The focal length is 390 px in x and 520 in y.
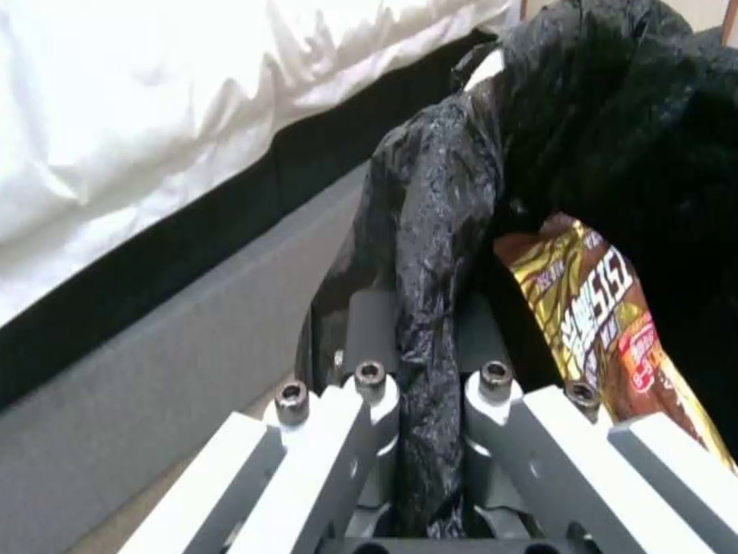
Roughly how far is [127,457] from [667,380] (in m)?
0.55

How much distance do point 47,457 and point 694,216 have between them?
0.58 m

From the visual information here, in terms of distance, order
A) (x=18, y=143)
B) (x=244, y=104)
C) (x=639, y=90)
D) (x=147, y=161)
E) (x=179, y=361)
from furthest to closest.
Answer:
1. (x=179, y=361)
2. (x=244, y=104)
3. (x=147, y=161)
4. (x=18, y=143)
5. (x=639, y=90)

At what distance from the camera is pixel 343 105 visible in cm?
62.8

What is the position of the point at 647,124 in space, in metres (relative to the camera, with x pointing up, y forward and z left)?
(0.046, 0.154, -0.112)

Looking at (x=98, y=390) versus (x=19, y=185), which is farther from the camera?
(x=98, y=390)

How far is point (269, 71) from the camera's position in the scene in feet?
1.47

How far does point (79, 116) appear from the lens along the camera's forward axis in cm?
32.2

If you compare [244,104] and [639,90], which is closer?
[639,90]

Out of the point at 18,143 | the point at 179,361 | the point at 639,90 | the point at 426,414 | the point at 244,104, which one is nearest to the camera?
the point at 426,414

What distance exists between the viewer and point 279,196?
1.904ft

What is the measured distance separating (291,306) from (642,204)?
513 millimetres

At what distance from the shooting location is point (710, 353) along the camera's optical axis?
182 mm

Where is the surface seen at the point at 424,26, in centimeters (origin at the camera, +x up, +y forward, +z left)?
(31.8, 66.3, -9.4)

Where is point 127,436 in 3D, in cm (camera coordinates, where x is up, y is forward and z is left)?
(-14.6, 48.0, 29.5)

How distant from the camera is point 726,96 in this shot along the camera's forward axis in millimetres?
147

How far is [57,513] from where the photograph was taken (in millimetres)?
451

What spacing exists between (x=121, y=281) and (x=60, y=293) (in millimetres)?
55

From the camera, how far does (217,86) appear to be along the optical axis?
0.41 m

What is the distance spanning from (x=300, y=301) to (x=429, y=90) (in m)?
0.44

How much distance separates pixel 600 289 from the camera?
0.531ft

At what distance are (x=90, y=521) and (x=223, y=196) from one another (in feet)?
1.11
